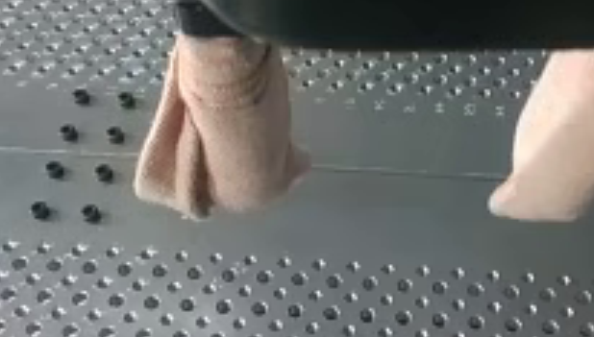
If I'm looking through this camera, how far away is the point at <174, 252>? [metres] 0.515 metres.
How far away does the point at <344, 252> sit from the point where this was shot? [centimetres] 50.9 centimetres.
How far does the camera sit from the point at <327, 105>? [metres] 0.576 metres.
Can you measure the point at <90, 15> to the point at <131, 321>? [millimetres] 249 millimetres.
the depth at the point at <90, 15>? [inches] 25.1 inches.
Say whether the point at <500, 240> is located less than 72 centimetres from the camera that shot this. Yes.
